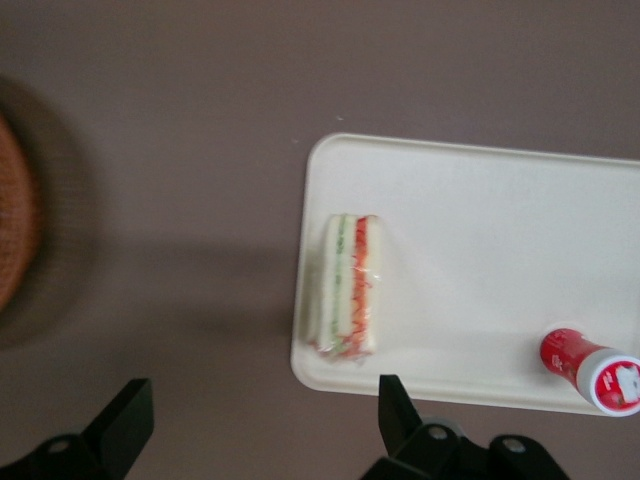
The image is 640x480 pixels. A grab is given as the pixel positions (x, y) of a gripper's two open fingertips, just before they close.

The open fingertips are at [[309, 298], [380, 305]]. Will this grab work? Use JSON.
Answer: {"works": true}

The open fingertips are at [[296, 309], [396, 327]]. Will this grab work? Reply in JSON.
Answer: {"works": true}

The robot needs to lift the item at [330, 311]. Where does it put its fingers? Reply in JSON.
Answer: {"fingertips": [[309, 300], [381, 295]]}

